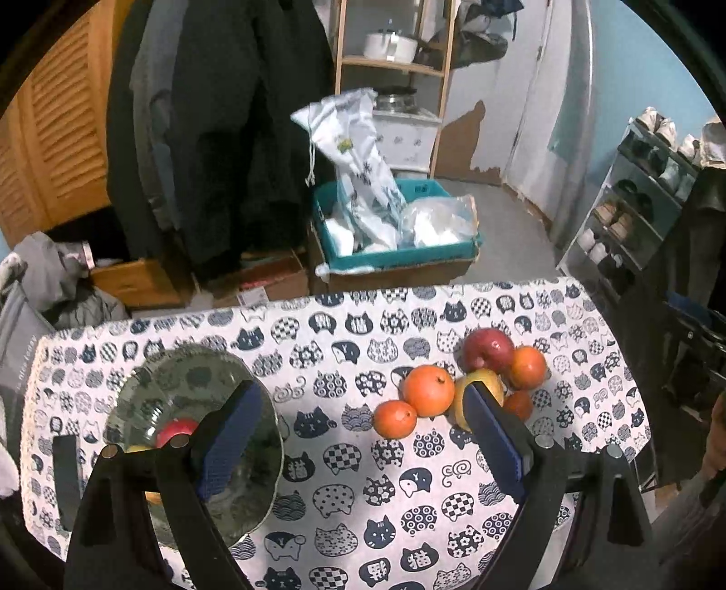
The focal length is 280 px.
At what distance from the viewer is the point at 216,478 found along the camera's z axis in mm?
64

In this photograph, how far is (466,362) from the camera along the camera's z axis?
1.160 feet

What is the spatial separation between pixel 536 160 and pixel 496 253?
34.62 inches

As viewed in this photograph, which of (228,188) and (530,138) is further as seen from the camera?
(530,138)

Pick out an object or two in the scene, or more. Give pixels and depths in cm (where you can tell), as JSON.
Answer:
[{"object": "dark green plate", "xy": [182, 386], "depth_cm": 30.8}, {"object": "red apple", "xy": [174, 430]}]

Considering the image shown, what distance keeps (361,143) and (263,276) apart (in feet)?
1.44

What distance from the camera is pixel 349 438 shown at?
279 mm

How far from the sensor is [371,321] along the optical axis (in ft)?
1.27

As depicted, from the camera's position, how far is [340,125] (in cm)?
42.9

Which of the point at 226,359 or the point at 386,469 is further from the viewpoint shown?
the point at 226,359

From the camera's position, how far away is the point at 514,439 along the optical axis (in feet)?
0.23

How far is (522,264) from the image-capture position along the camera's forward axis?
115.3 centimetres

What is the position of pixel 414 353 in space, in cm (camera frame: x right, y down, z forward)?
(7.4, 6.5, 37.4)

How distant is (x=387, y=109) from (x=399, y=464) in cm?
85.4

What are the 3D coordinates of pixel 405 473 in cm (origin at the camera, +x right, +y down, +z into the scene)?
(5.0, 18.6, 26.9)

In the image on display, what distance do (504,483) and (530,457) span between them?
1.2cm

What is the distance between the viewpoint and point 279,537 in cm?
20.8

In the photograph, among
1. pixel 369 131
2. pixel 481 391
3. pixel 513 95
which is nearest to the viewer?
pixel 481 391
